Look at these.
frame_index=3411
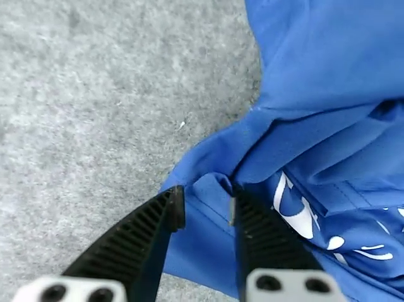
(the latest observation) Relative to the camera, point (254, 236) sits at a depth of ten centimetres.
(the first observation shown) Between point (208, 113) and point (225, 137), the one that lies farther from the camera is point (208, 113).
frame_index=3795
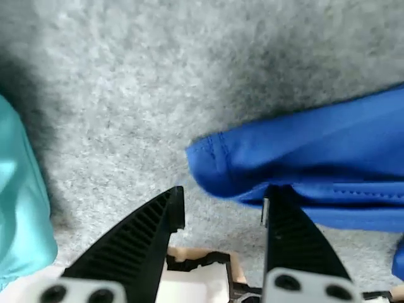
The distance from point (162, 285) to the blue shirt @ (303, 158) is twelve centimetres.
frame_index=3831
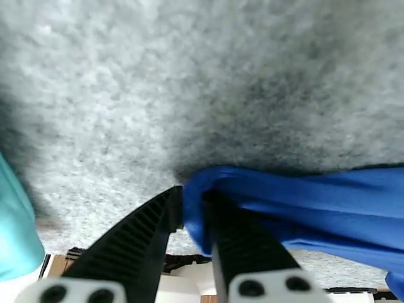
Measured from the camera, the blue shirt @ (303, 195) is eleven centimetres away.
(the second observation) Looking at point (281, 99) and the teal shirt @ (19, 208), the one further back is the teal shirt @ (19, 208).
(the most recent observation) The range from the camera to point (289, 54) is seven centimetres.
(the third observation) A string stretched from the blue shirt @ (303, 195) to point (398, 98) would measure five centimetres.
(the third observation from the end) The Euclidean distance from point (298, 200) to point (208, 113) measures seven centimetres.
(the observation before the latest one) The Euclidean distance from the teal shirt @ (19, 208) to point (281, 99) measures fourteen centimetres.
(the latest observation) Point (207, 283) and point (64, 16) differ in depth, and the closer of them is point (64, 16).
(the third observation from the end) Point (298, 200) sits fifteen centimetres from the camera.
